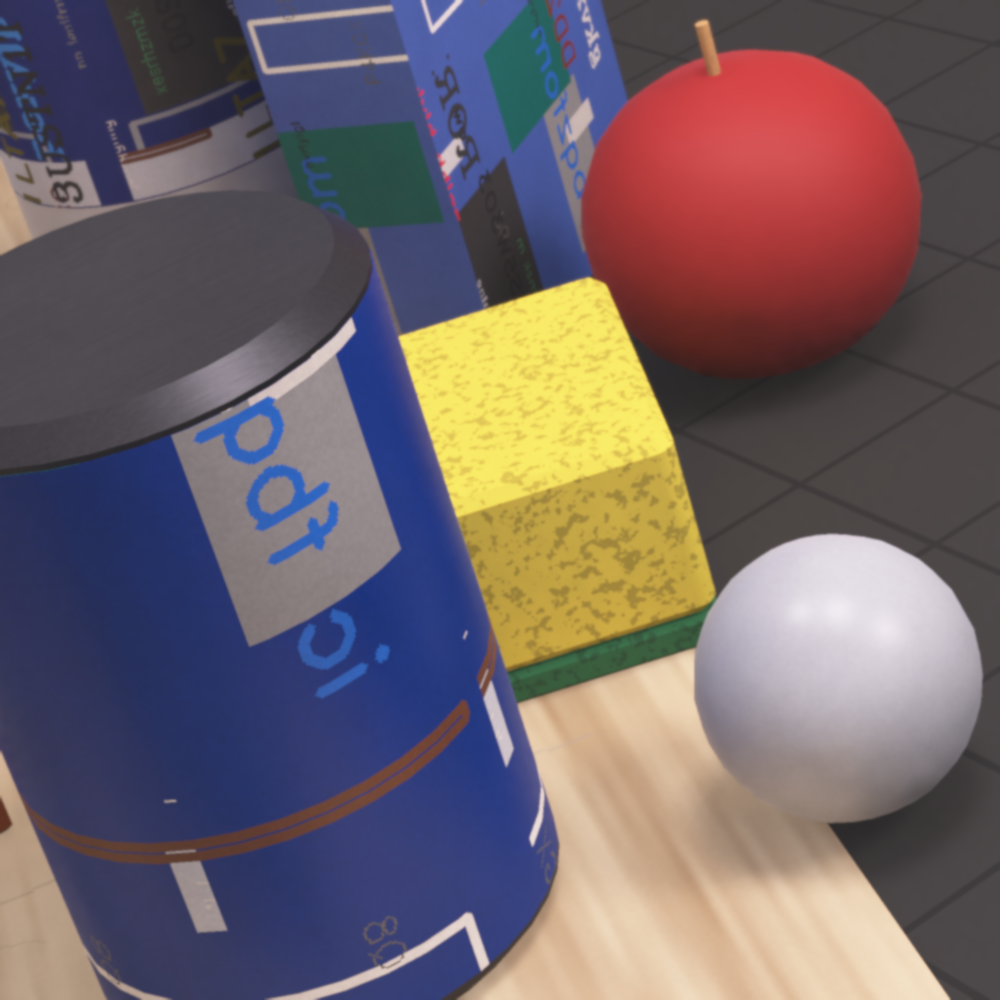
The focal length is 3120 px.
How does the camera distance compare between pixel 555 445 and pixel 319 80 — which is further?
pixel 319 80

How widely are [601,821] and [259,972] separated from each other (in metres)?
0.069

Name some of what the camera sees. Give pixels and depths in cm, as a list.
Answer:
- ball (837, 678): 44.3 cm

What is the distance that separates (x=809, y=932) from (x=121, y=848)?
9.9 cm

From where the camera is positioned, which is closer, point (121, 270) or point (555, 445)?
point (121, 270)

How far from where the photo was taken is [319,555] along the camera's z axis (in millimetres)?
418

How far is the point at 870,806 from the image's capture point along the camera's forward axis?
0.453m

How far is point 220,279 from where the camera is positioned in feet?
1.403

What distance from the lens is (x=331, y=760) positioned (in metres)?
0.429

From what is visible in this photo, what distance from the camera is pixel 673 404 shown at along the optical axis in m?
0.602

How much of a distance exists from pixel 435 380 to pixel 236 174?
0.128 m

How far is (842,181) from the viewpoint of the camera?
0.566 meters

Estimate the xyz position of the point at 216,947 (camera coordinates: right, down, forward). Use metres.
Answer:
(-0.040, 0.063, 0.441)

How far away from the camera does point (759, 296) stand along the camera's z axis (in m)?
0.567

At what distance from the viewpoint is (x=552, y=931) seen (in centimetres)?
46.6

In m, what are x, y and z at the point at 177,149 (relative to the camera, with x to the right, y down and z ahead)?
(-0.067, -0.073, 0.648)

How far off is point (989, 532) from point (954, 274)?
9.9cm

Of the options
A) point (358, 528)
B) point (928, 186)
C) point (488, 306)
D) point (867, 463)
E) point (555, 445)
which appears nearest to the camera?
point (358, 528)
